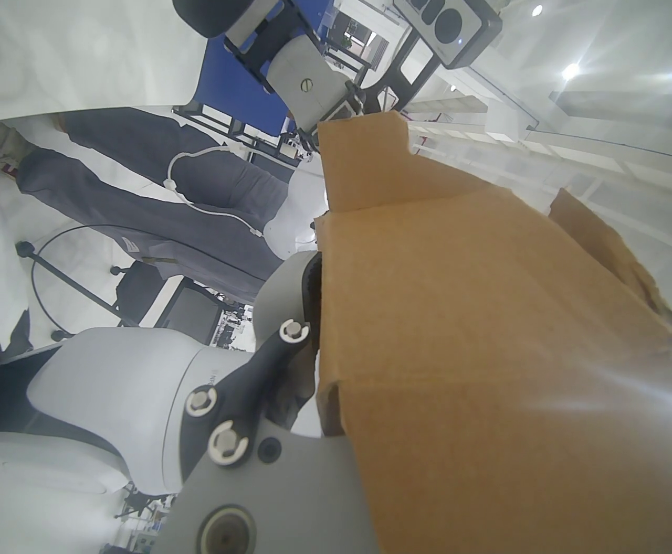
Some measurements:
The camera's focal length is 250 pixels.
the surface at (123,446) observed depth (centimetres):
28.8
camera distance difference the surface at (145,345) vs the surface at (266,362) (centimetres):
28.1
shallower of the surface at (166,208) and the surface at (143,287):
surface at (166,208)
